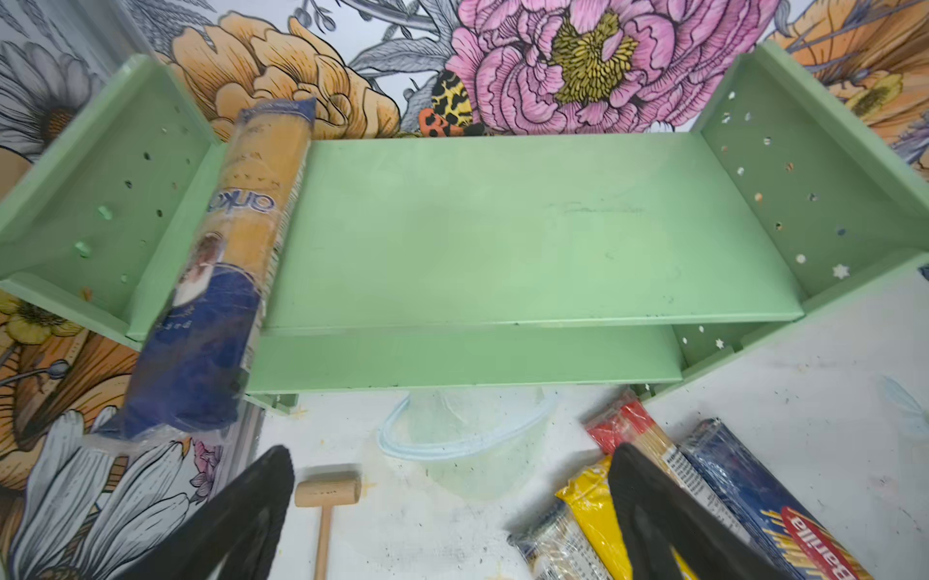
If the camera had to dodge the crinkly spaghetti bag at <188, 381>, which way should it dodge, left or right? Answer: right
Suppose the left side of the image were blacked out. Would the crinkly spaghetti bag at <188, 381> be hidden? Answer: yes
